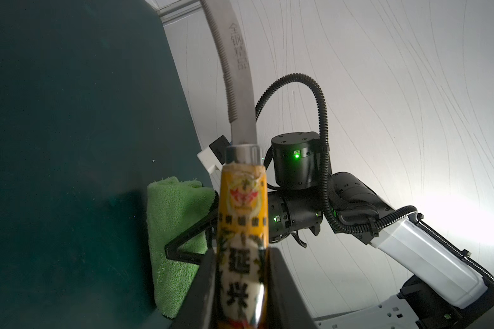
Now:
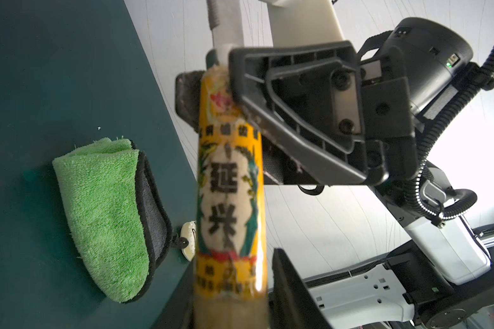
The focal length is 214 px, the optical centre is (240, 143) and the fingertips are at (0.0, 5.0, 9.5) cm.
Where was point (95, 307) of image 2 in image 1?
[148, 315]
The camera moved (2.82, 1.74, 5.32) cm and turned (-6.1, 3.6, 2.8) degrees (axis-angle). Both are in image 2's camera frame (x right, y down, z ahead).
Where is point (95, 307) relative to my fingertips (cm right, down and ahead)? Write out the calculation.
Same point in image 1: (148, 315)
Lens distortion: small
Corrected for the turn = (148, 315) rotated by (6.1, -3.6, -2.8) degrees = (147, 288)
Parallax in x = 147 - 95 = 52 px
Pixels from centre = 147 - 240 = -93 px
Depth = (focal length * move right - pixels from centre * move ahead) / parallax = (214 * 2.82 - (-93) * 5.32) / 52 = (603.48 - (-494.76)) / 52 = 1098.24 / 52 = 21.1 cm
Right of the camera: about -14.4 cm
Down from the camera: about 15.2 cm
Offset = (right, down, depth) - fingertips = (-14.4, 15.2, 21.1) - (0.0, 5.0, 9.5) = (-14.4, 10.2, 11.6) cm
Between the fingers? no
